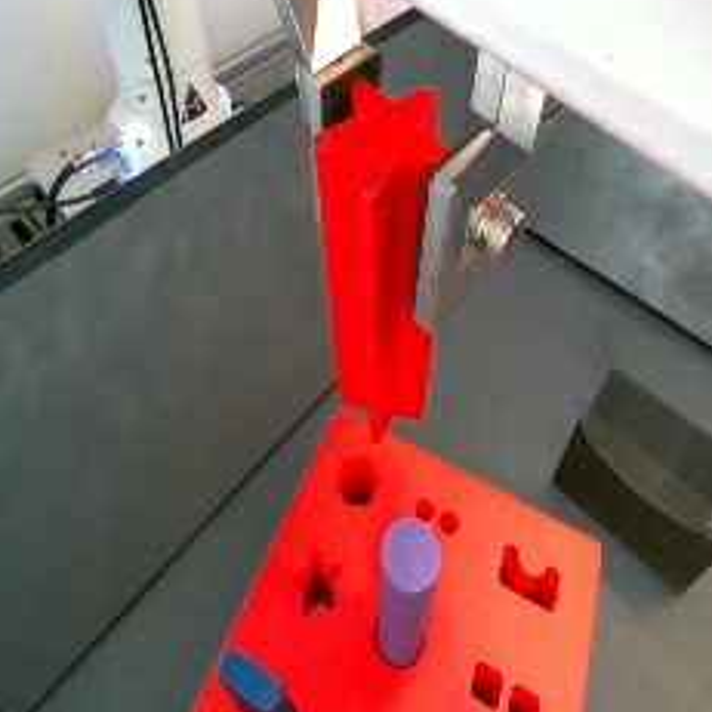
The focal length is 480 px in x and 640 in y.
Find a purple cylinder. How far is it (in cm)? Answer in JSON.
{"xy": [408, 553], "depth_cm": 26.4}
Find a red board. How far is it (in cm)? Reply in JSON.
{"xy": [507, 642], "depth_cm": 33.4}
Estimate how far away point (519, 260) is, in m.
0.606
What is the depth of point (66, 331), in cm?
37.3
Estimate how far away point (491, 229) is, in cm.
11.3
